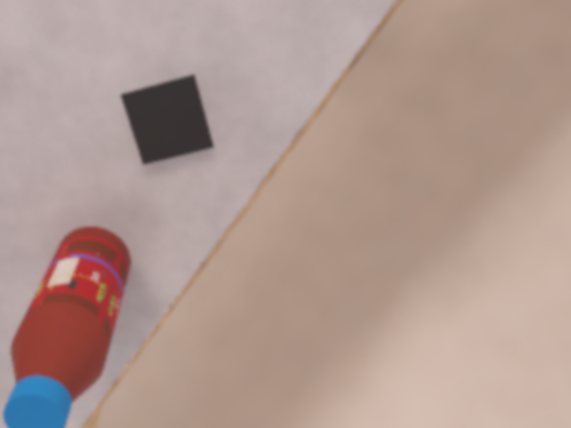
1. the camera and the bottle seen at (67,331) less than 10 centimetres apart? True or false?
False.
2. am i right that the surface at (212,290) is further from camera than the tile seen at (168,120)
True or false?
True.
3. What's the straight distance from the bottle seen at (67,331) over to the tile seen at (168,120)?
142 millimetres.
